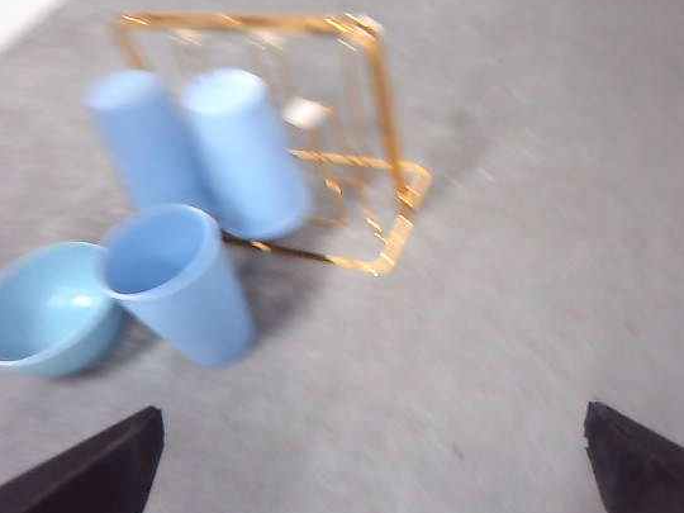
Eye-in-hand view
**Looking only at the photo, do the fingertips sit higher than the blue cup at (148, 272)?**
no

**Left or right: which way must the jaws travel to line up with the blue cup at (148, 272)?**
left

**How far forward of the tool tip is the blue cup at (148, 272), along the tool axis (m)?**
0.282m

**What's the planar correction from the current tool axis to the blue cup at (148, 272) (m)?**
0.161m left, 0.067m down

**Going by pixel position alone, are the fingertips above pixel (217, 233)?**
no

